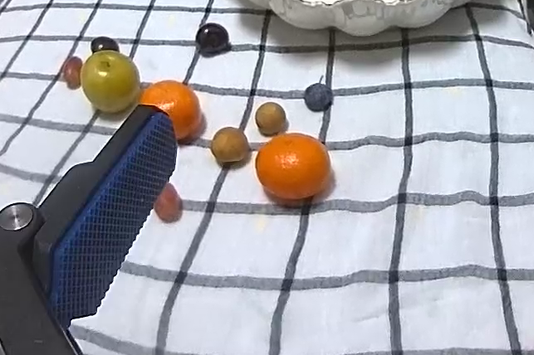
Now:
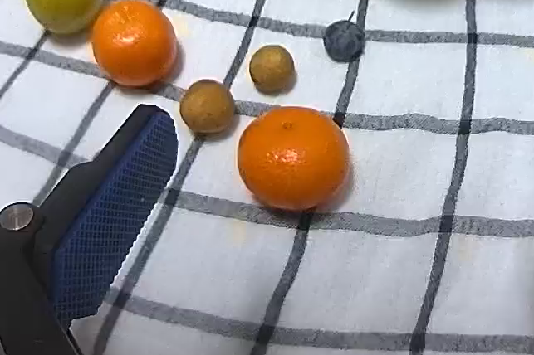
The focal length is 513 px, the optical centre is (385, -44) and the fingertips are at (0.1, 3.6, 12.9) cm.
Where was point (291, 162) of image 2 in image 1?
[291, 162]
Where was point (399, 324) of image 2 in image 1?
[379, 266]
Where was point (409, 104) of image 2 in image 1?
[367, 130]
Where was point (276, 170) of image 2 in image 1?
[281, 169]
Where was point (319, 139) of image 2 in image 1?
[309, 148]
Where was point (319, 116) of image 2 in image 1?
[307, 136]
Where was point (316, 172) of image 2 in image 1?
[309, 167]
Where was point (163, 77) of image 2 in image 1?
[193, 132]
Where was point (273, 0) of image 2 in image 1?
[265, 77]
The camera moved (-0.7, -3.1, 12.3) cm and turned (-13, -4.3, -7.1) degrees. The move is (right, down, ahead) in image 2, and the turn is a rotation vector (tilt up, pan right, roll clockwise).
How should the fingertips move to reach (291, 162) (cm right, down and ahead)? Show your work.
Match in image 1: (291, 162)
Lens distortion: noticeable, but triangulation still works here
With the camera's turn undone = (291, 162) rotated by (13, 4.3, 7.1) degrees = (319, 25)
Shift in y = 25 - 162 = -137 px
Pixels from centre = 25 - (-44) = 69 px
Depth = (focal length · move down - pixels from centre · move ahead) / shift = (513 · (-3.1) - 69 · 12.3) / (-137) = (-1590.3 - 848.7) / (-137) = -2439 / (-137) = 17.8 cm
Right of the camera ≈ -3.5 cm
Down from the camera ≈ 7.7 cm
Offset = (right, down, depth) - fingertips = (-3.5, 7.7, 17.8) - (0.1, 3.6, 12.9) = (-3.6, 4.1, 4.9) cm
Between the fingers? no
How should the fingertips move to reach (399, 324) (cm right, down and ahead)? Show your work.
Match in image 1: (379, 266)
Lens distortion: too large to triangulate
Estimated depth ≈ 16.4 cm
Right of the camera ≈ 0.6 cm
Down from the camera ≈ 14.5 cm
Offset = (right, down, depth) - fingertips = (0.6, 14.5, 16.4) - (0.1, 3.6, 12.9) = (0.5, 10.9, 3.5) cm
Between the fingers? no
